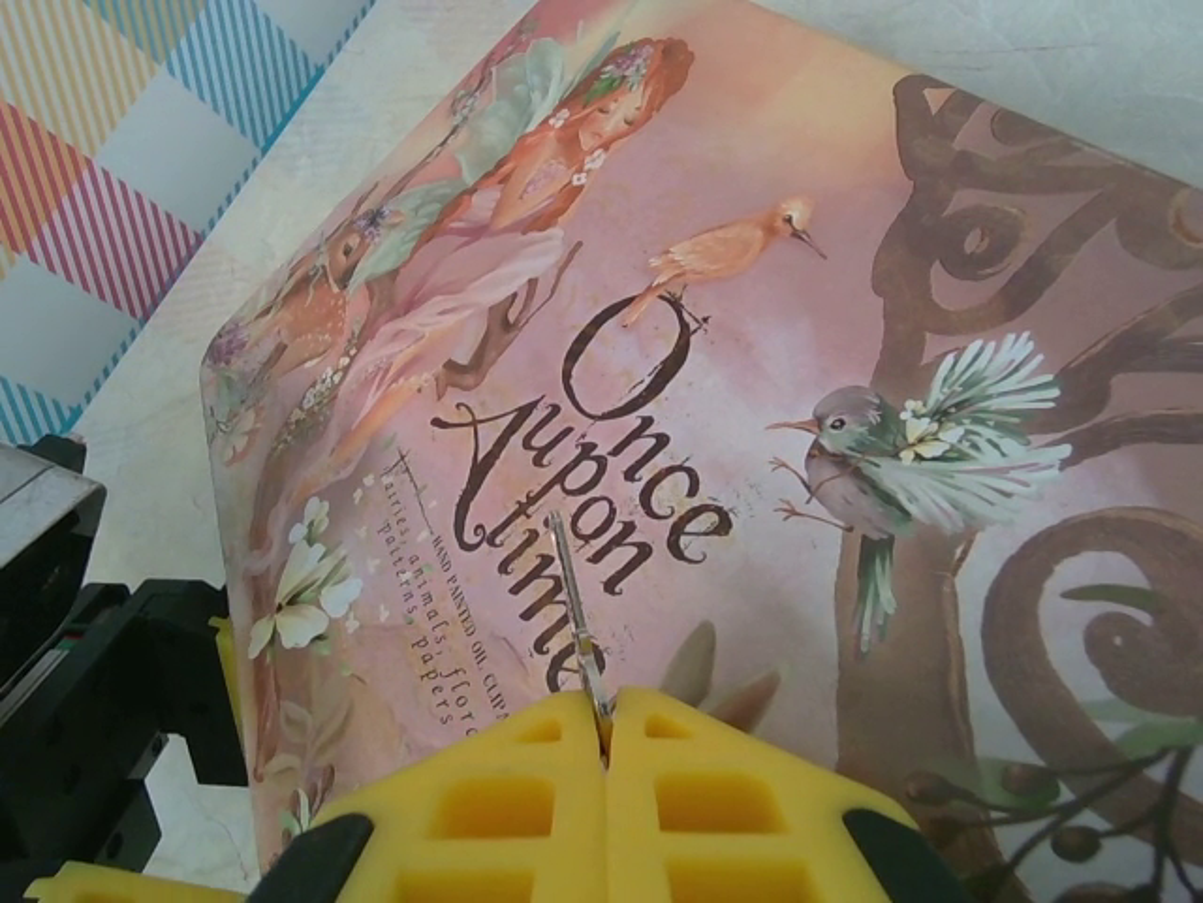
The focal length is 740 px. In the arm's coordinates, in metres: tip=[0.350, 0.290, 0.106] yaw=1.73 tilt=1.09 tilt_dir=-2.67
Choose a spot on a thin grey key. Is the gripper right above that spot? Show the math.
Thin grey key: pixel (578, 612)
Going straight down, the gripper lands at: (644, 745)
Error right in the picture ≈ -0.011 m
Error up in the picture ≈ 0.021 m
Picture right, in the arm's axes = (cos(yaw), sin(yaw)) = (cos(1.73), sin(1.73)) = (-0.159, 0.987)
Picture up, in the arm's axes = (-sin(yaw), cos(yaw)) = (-0.987, -0.159)
Move = error right * picture right + error up * picture up = -0.011 * (-0.159, 0.987) + 0.021 * (-0.987, -0.159) = (-0.019, -0.014) m
New position = tip + move = (0.350, 0.290) + (-0.019, -0.014) = (0.331, 0.276) m
Distance to move = sqrt((-0.019)^2 + (-0.014)^2) = 0.024 m
Lined up (within 0.02 m)? 0.024 >= 0.02, so no
